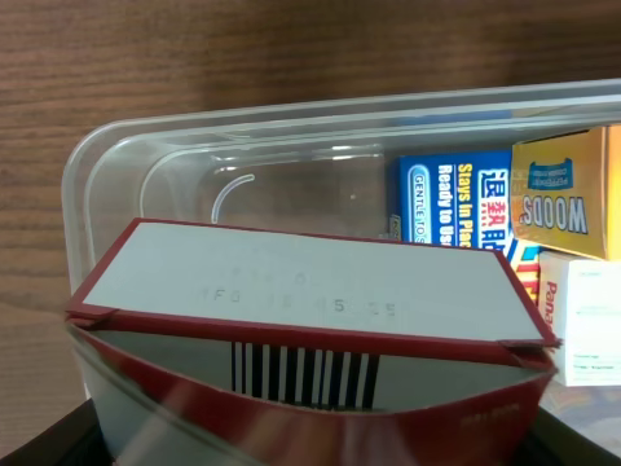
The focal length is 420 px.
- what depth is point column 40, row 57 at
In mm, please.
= 198
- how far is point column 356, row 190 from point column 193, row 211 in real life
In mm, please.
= 82
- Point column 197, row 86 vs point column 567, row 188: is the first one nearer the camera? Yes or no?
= no
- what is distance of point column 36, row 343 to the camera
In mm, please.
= 218
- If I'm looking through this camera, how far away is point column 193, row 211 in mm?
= 209
